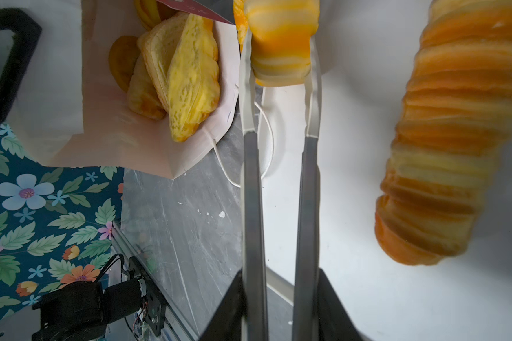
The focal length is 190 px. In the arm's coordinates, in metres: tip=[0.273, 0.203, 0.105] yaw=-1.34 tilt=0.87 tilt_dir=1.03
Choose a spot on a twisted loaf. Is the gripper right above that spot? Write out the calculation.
Twisted loaf: pixel (448, 135)
Where the gripper would land: (346, 240)
Gap right in the picture ≈ 0.069 m
Gap up in the picture ≈ 0.066 m
Picture right, in the arm's axes = (cos(yaw), sin(yaw)) = (cos(-1.34), sin(-1.34)) = (0.229, -0.973)
Picture up, in the arm's axes = (-sin(yaw), cos(yaw)) = (0.973, 0.229)
Move = gap right · picture right + gap up · picture up = 0.069 · (0.229, -0.973) + 0.066 · (0.973, 0.229) = (0.080, -0.052) m
Target = tip + move = (0.273, 0.203) + (0.080, -0.052) = (0.353, 0.151) m
Length of the move = √(0.080² + (-0.052)²) = 0.095 m
Lined up (within 0.02 m)? 0.095 ≥ 0.02, so no
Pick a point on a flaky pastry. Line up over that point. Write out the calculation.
Flaky pastry: pixel (189, 75)
Where the gripper would land: (346, 240)
Gap right in the picture ≈ -0.164 m
Gap up in the picture ≈ 0.170 m
Picture right, in the arm's axes = (cos(yaw), sin(yaw)) = (cos(-1.34), sin(-1.34)) = (0.229, -0.973)
Picture up, in the arm's axes = (-sin(yaw), cos(yaw)) = (0.973, 0.229)
Move = gap right · picture right + gap up · picture up = -0.164 · (0.229, -0.973) + 0.170 · (0.973, 0.229) = (0.128, 0.199) m
Target = tip + move = (0.273, 0.203) + (0.128, 0.199) = (0.401, 0.402) m
Length of the move = √(0.128² + 0.199²) = 0.237 m
Lined up to begin with (within 0.02 m)? 0.237 ≥ 0.02, so no
